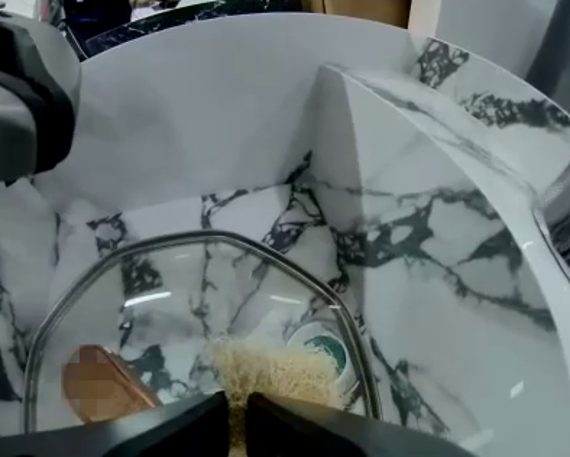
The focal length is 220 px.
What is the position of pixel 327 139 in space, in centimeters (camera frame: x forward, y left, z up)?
(20.5, -4.0, 8.1)

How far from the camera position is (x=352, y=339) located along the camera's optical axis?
15.8 cm

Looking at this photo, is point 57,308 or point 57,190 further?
point 57,190

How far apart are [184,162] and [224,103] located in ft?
0.244

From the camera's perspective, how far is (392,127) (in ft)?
0.389

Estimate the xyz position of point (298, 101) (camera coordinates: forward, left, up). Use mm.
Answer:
(204, -16, 119)

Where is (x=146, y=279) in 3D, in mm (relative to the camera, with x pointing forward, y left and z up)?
(173, 128, -43)

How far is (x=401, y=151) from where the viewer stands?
11.5 cm

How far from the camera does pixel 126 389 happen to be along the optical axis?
0.201 ft

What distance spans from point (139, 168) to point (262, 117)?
136mm

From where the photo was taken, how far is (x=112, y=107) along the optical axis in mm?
152

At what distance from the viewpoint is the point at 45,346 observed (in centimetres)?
10.9

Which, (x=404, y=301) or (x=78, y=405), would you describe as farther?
(x=404, y=301)

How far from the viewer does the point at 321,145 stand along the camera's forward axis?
220 mm

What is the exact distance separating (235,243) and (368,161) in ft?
0.435

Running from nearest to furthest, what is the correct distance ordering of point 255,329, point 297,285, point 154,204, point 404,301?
point 404,301 → point 255,329 → point 297,285 → point 154,204

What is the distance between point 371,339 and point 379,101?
160 millimetres

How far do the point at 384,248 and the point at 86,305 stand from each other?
26.0 centimetres

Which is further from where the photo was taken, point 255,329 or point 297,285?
point 297,285

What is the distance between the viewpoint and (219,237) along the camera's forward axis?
212 millimetres

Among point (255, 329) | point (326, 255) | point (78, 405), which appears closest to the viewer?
point (78, 405)

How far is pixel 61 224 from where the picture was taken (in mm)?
193

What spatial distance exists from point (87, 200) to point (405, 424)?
0.370 meters
